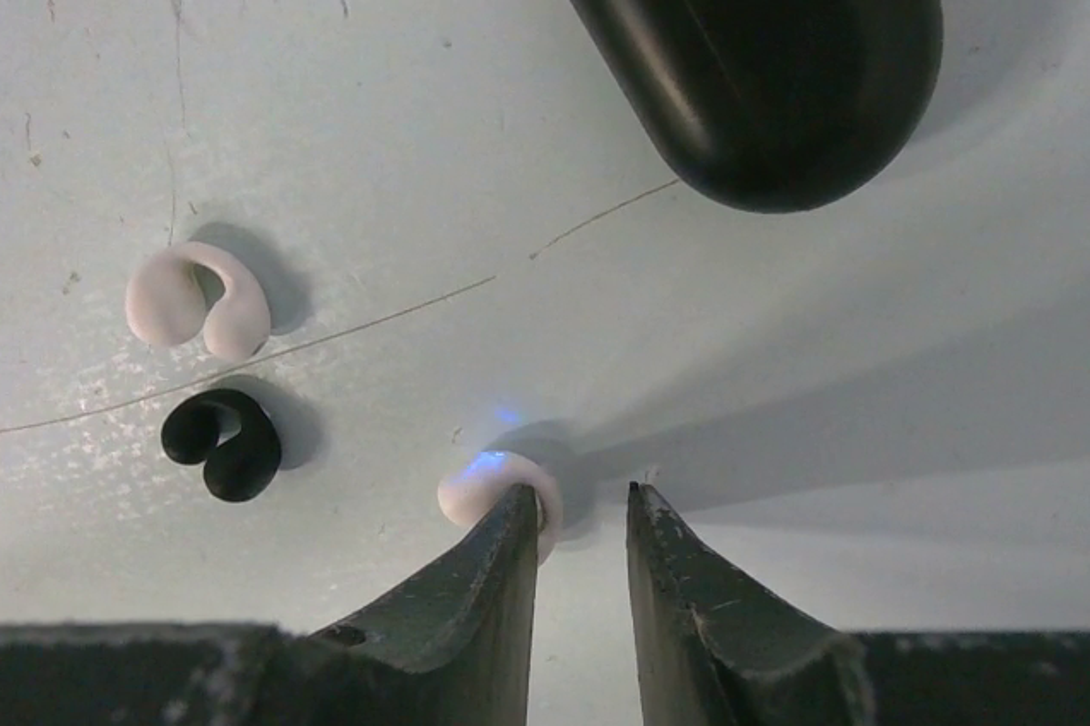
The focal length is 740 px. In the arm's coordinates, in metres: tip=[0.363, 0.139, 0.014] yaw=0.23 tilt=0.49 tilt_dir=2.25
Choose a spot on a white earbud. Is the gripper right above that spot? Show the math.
White earbud: pixel (161, 300)
Where the gripper would land: (585, 487)
Offset right in the image ≈ -0.086 m
Offset up in the image ≈ 0.038 m
Image right, in the arm's axes = (cos(yaw), sin(yaw)) = (cos(0.23), sin(0.23)) = (0.974, 0.228)
Image up, in the arm's axes = (-sin(yaw), cos(yaw)) = (-0.228, 0.974)
Move = offset right × image right + offset up × image up = -0.086 × (0.974, 0.228) + 0.038 × (-0.228, 0.974) = (-0.092, 0.017) m
Goal = tip + move = (0.363, 0.139) + (-0.092, 0.017) = (0.271, 0.156) m
Distance to move = √((-0.092)² + 0.017²) = 0.094 m
Lined up (within 0.02 m)? 0.094 ≥ 0.02, so no
